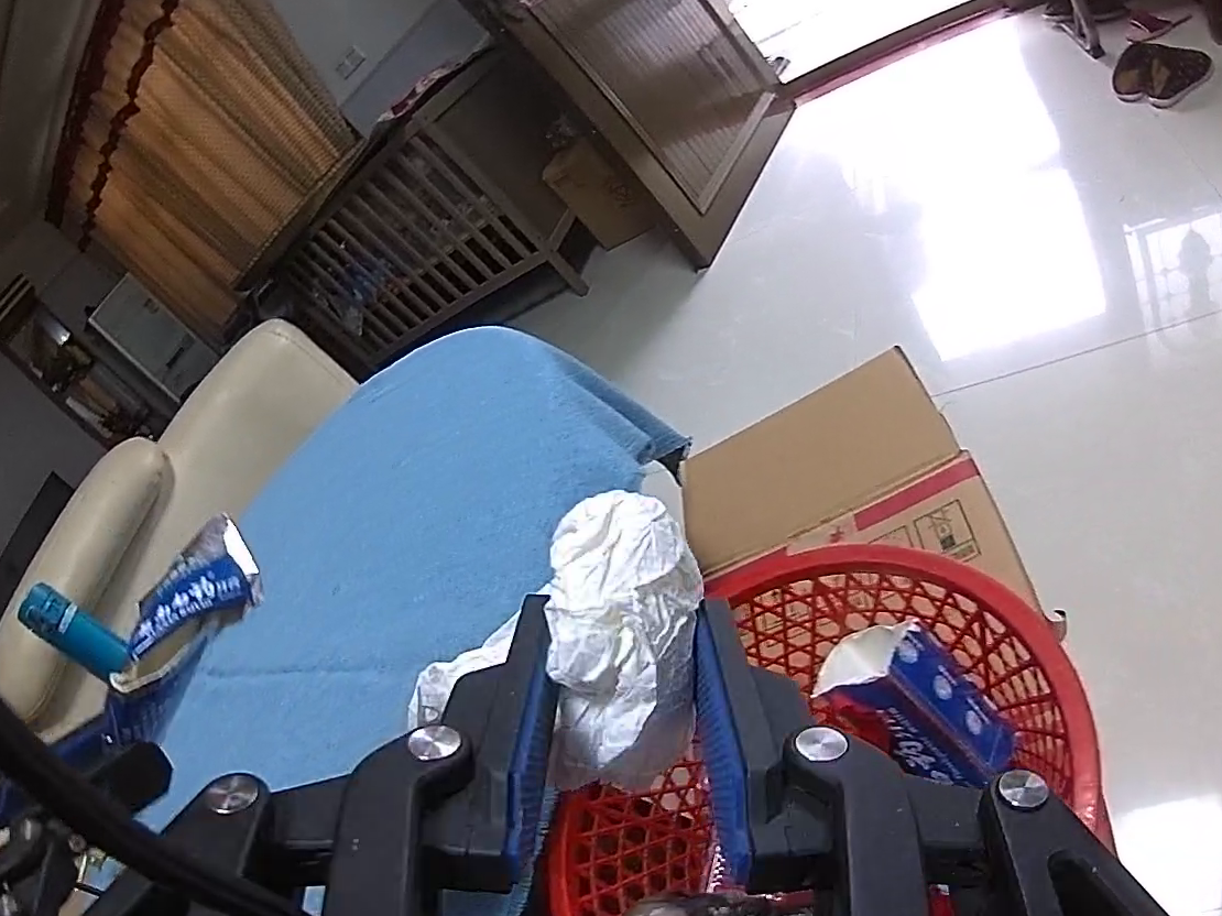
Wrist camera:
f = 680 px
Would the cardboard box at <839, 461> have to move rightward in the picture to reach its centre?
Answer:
No
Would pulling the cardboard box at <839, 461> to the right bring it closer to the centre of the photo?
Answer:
No
